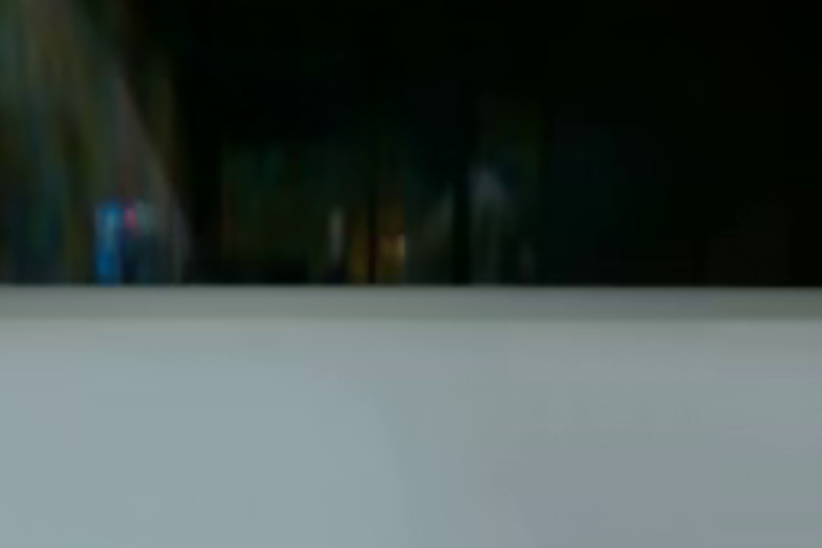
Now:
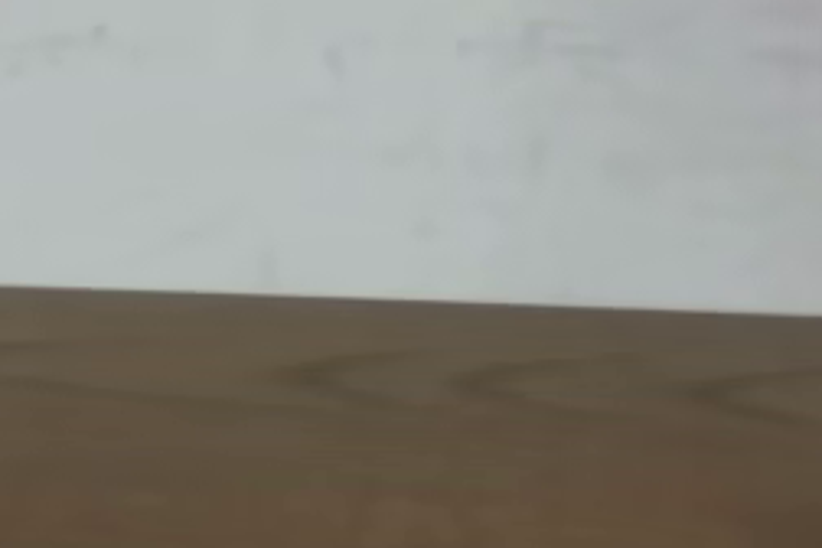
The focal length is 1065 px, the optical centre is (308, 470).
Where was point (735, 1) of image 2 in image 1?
out of view
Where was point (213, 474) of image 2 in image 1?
out of view
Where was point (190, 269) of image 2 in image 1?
out of view
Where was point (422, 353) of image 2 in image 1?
out of view
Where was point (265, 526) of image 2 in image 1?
out of view
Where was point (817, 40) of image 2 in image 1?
out of view
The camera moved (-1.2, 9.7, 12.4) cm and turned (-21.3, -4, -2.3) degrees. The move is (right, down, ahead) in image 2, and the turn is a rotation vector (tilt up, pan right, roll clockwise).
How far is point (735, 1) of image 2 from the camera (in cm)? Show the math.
Match in image 1: out of view, so can't triangulate
Depth ≈ 53.8 cm
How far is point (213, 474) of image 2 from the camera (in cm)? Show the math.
Match in image 1: out of view, so can't triangulate
Depth ≈ 46.5 cm
